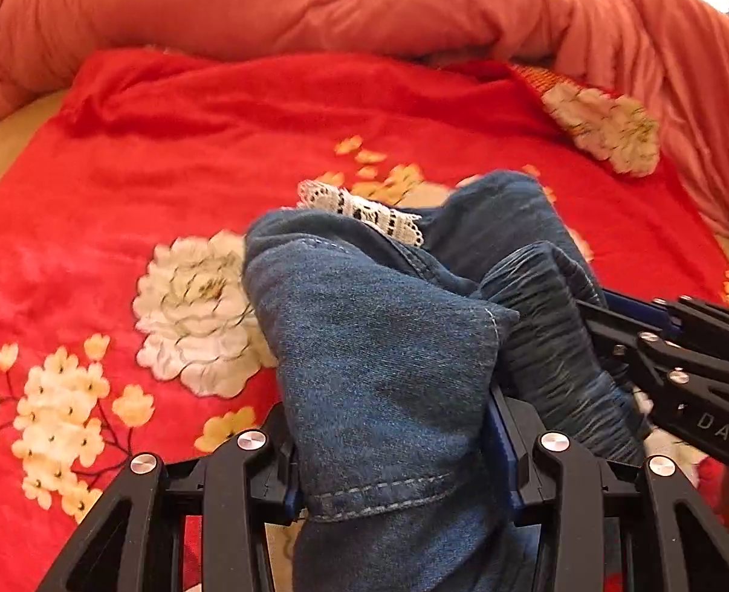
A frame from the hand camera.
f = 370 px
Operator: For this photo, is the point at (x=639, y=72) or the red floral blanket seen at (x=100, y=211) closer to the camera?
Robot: the red floral blanket seen at (x=100, y=211)
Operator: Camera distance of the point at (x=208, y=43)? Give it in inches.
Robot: 12.5 inches
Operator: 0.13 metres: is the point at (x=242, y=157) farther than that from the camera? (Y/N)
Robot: Y
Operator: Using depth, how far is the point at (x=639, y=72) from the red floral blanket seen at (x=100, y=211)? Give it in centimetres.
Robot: 64.5 centimetres
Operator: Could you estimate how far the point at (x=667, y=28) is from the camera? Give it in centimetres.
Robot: 29.5 centimetres
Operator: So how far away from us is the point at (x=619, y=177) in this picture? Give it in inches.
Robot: 13.6 inches
